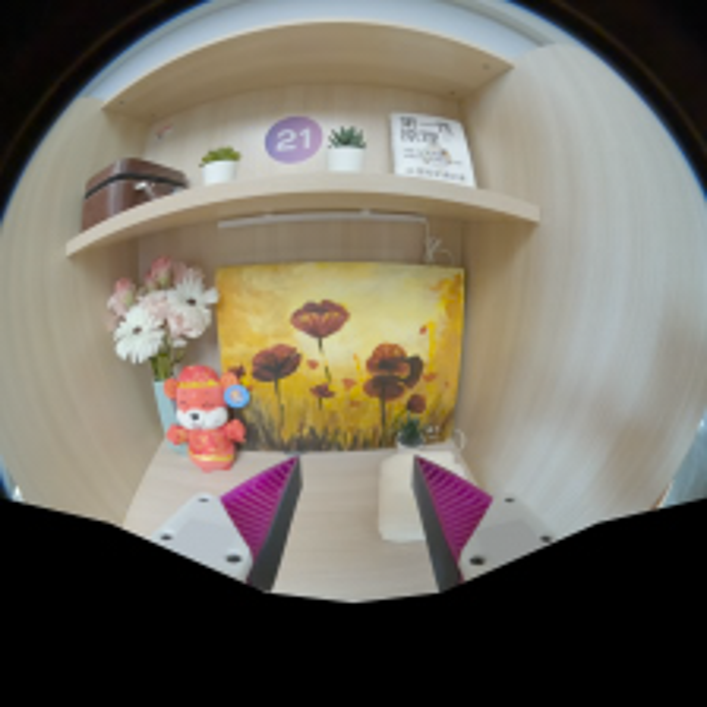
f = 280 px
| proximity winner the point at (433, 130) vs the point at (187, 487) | point at (433, 130) |
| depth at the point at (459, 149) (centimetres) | 38.6 |
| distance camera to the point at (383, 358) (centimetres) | 53.2 |
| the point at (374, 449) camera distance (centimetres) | 58.1 |
